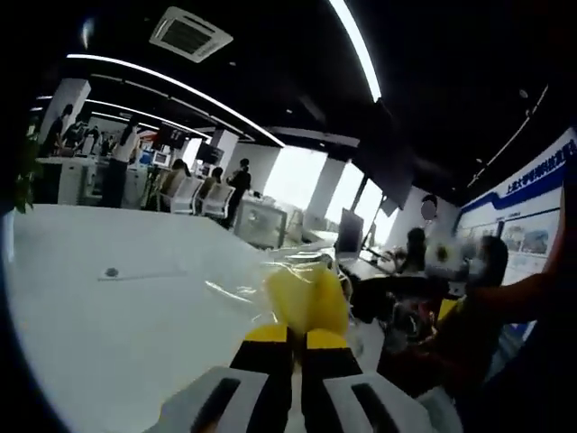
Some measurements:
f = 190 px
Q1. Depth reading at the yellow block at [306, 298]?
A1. 11.0 cm

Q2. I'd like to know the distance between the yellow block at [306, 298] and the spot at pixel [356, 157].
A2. 66.0 cm

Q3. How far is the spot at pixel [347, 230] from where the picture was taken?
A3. 89.9 cm

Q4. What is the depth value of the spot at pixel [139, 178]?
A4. 197.0 cm

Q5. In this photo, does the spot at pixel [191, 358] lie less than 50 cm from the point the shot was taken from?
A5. Yes

